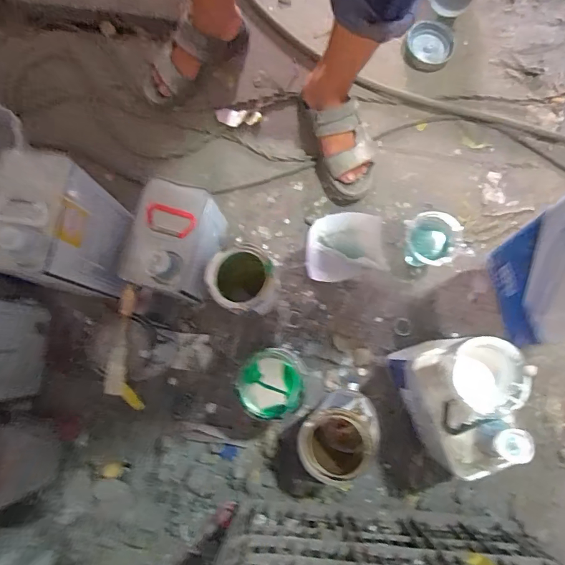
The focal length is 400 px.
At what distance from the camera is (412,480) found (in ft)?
2.28

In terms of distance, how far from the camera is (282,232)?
2.507 feet

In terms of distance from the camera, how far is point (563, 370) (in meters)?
0.72

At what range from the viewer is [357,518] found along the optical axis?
651mm

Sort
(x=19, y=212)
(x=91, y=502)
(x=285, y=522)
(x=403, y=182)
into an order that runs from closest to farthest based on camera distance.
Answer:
(x=19, y=212) → (x=285, y=522) → (x=91, y=502) → (x=403, y=182)

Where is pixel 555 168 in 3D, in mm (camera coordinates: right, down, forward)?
(547, -230, 799)

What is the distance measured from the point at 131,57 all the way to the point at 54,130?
24.3cm

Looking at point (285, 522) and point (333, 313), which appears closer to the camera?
point (285, 522)

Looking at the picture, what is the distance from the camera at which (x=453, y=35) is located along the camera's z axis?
2.747 feet

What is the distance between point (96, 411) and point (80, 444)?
64mm

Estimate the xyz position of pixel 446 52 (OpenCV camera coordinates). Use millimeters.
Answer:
(341, -478, 827)

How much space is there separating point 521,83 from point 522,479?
77.1cm

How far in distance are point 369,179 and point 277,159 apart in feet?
0.60

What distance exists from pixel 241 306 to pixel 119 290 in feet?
0.70

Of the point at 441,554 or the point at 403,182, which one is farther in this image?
the point at 403,182

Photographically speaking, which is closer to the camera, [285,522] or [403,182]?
[285,522]

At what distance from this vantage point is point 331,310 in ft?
2.40

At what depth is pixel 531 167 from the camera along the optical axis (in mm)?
802

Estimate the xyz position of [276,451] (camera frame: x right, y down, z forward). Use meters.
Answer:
(-0.010, 0.291, 0.686)

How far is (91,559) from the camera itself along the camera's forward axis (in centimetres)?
65.6

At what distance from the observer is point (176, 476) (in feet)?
2.27

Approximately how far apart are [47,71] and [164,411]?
738mm

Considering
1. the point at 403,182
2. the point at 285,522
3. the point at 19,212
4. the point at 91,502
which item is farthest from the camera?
the point at 403,182
